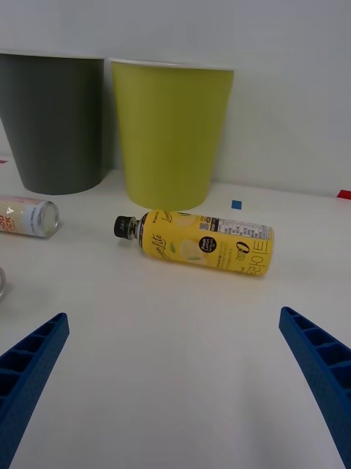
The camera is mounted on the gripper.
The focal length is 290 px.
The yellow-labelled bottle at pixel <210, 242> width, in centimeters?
approx. 6.1 cm

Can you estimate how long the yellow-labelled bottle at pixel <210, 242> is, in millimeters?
approx. 201 mm

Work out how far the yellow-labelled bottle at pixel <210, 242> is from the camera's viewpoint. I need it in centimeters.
approx. 34.9 cm

